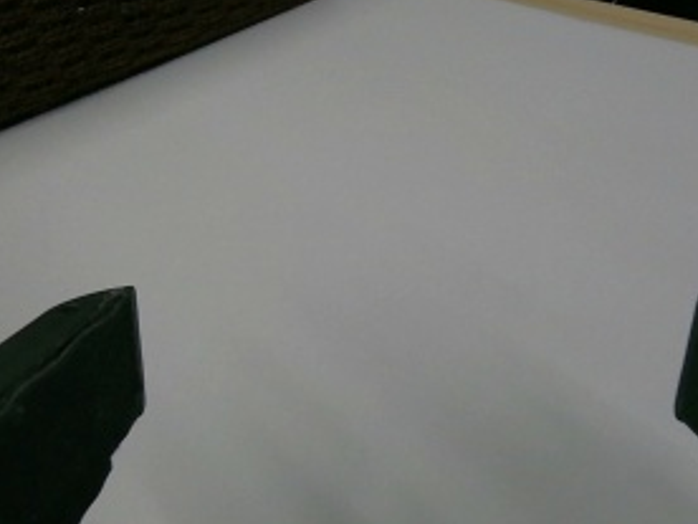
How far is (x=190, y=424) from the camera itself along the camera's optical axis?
0.20 metres

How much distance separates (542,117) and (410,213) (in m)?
0.11

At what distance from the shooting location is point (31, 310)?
0.800 ft

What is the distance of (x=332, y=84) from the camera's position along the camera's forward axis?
36.8 centimetres

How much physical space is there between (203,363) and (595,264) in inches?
6.59

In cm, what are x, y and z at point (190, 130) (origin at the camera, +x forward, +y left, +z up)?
(34.0, 9.7, 8.1)

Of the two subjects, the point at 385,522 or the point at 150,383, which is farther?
the point at 150,383

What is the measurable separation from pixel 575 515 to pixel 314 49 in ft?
1.16

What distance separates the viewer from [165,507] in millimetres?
176

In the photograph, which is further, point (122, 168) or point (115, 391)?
point (122, 168)

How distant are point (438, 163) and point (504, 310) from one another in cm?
10.5

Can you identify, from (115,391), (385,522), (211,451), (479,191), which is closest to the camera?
(115,391)

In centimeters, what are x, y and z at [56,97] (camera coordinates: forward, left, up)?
(36.7, 19.5, 11.0)

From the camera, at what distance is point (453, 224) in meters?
0.26

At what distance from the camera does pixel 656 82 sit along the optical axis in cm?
33.5

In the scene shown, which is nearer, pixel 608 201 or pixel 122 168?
pixel 608 201

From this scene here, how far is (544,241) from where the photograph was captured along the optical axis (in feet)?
0.80

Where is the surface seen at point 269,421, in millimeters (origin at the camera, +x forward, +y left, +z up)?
(194, 28, -56)

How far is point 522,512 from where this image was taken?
164mm

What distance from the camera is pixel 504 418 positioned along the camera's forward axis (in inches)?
7.35

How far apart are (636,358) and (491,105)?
0.19 meters

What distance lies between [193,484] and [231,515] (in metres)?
0.02

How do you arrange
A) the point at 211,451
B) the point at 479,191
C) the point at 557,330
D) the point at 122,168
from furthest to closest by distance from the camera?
the point at 122,168
the point at 479,191
the point at 557,330
the point at 211,451
